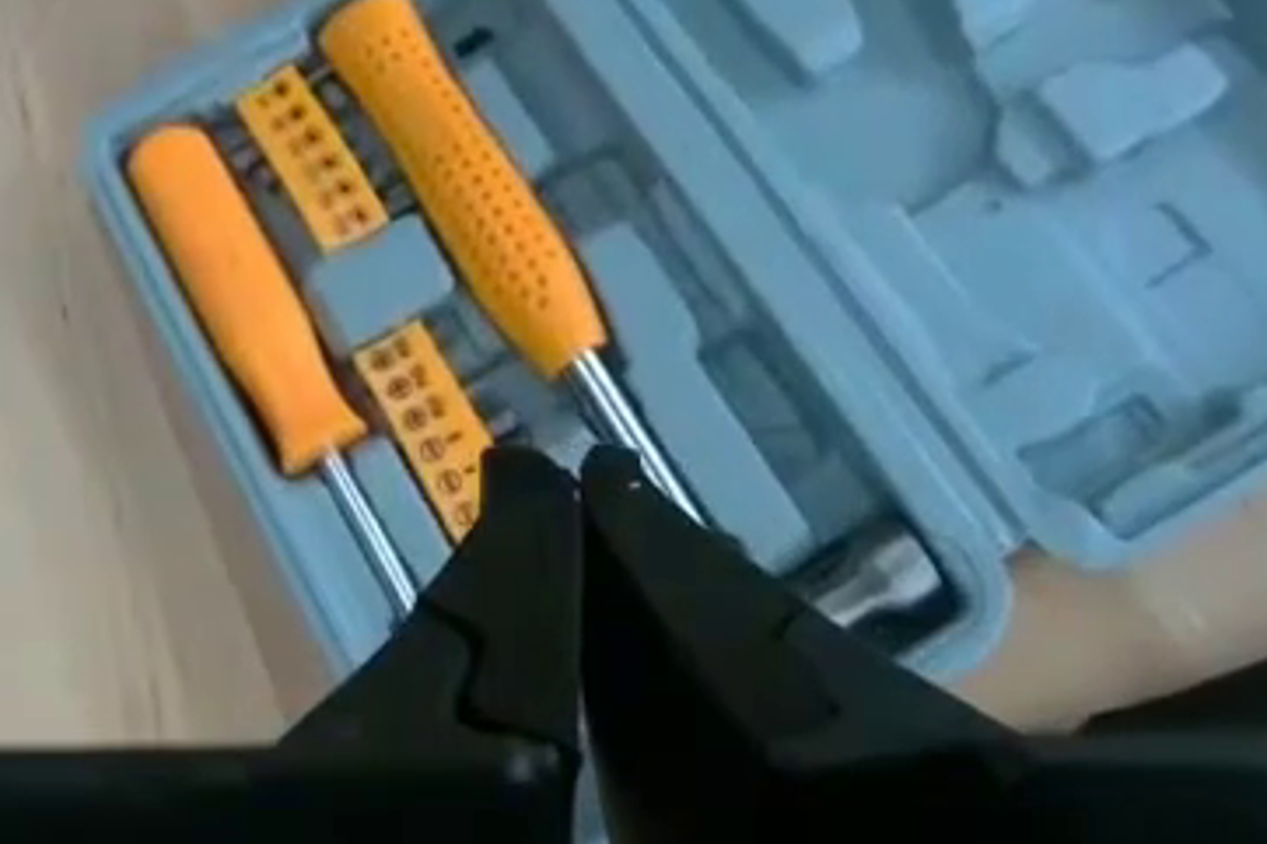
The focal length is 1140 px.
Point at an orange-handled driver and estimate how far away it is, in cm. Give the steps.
Location: (218, 253)
Edges: (243, 391), (321, 350)
Span in the image = √((321 - 243)² + (391 - 350)²) = 88 px
Actual span ≈ 1.9 cm
Distance from the camera = focal length · actual span / span in the image = 1140 · 1.9 / 88 = 24.6 cm
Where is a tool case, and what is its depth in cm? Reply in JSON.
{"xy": [1027, 211], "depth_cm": 24.3}
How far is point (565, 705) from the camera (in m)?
0.062
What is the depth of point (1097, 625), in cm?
23.1
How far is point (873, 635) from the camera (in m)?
0.214
